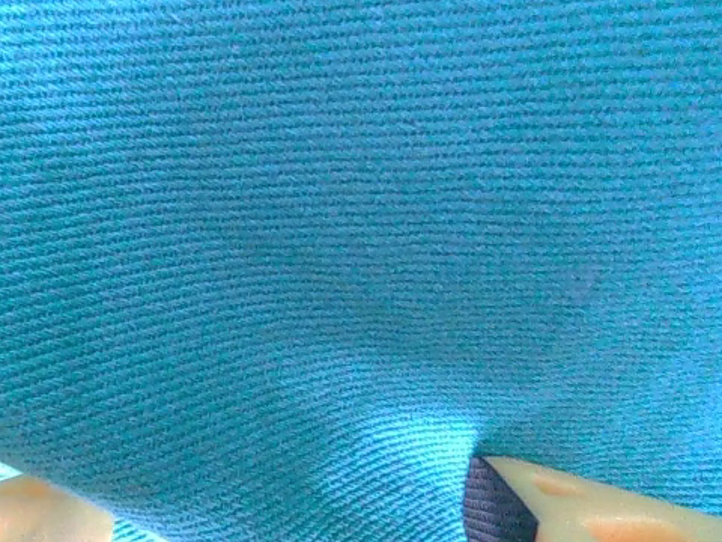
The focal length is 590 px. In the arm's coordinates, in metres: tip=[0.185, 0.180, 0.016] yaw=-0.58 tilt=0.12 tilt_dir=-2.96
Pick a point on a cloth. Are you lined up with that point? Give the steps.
Cloth: pixel (233, 214)
Where the gripper would land: (293, 486)
Offset right in the picture ≈ -0.008 m
Offset up in the picture ≈ 0.044 m
Picture right, in the arm's axes = (cos(yaw), sin(yaw)) = (cos(-0.58), sin(-0.58)) = (0.836, -0.548)
Picture up, in the arm's axes = (-sin(yaw), cos(yaw)) = (0.548, 0.836)
Move = offset right × picture right + offset up × picture up = -0.008 × (0.836, -0.548) + 0.044 × (0.548, 0.836) = (0.017, 0.041) m
Goal = tip + move = (0.185, 0.180) + (0.017, 0.041) = (0.202, 0.221) m
Length of the move = √(0.017² + 0.041²) = 0.044 m
Lined up (within 0.02 m)? 0.044 ≥ 0.02, so no
